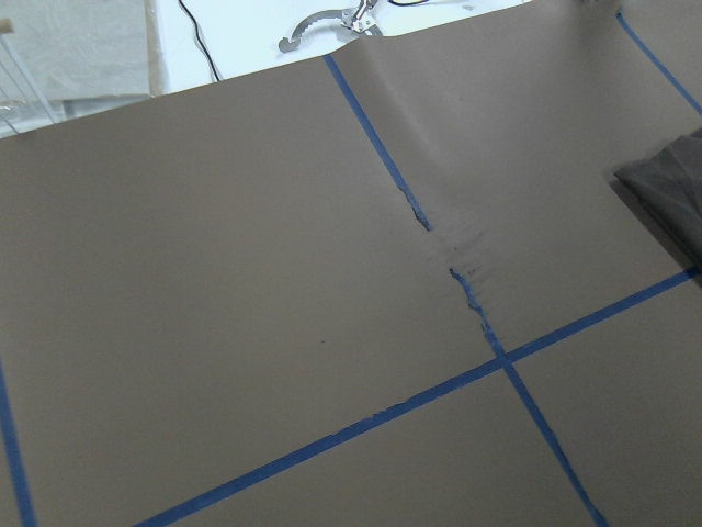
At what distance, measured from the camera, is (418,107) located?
60.0cm

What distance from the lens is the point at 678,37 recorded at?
701mm

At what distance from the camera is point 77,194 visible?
505mm

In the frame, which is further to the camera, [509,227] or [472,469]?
[509,227]

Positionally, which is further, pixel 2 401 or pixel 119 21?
pixel 119 21

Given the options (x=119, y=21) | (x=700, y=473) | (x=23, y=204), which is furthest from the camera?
(x=119, y=21)

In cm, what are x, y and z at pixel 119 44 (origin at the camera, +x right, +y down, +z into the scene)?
(-39.5, -37.8, 86.6)

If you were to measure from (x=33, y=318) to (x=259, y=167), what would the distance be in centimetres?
25.4

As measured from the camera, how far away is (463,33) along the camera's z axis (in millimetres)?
663

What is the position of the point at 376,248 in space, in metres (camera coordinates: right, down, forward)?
(0.025, -0.018, 0.512)

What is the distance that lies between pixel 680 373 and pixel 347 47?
20.15 inches

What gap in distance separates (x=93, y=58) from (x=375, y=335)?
28.17 inches

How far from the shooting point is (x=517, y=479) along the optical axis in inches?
16.80

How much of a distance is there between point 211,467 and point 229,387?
0.213ft

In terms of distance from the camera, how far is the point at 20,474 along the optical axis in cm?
39.5

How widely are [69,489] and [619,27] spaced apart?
2.717ft

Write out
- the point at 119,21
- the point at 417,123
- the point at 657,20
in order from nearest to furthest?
the point at 417,123, the point at 657,20, the point at 119,21

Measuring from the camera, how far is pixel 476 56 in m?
0.646

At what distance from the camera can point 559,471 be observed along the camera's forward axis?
1.419ft

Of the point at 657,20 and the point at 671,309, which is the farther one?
the point at 657,20

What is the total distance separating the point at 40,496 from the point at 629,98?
748 mm

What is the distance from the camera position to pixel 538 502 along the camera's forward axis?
0.420 metres

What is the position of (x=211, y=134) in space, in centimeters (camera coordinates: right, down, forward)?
(-15.2, -14.3, 55.3)
